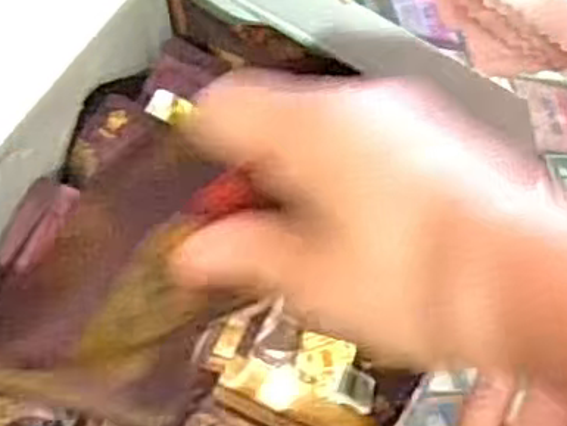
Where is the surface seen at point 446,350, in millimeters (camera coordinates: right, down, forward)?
(42, 34, 237)

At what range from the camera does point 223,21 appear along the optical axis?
43.5cm

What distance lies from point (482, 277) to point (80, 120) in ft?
0.857

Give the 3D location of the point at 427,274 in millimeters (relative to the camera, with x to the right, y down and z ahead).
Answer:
(37, 15, 236)

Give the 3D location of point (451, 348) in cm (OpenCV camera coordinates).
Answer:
(4.3, 3.4, 23.6)

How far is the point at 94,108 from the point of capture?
0.447m

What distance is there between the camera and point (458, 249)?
233mm

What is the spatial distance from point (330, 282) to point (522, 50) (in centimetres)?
31.4

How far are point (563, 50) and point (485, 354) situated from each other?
0.333m

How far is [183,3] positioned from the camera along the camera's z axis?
445mm

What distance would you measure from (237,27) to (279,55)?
0.024 m

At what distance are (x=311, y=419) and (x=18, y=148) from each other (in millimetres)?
179

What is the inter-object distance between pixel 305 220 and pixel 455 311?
0.182 ft

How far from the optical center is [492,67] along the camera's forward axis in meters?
0.537

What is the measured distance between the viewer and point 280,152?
0.270 m

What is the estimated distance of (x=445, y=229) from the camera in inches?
9.23

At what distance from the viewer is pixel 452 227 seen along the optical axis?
0.234m

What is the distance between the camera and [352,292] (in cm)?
25.6
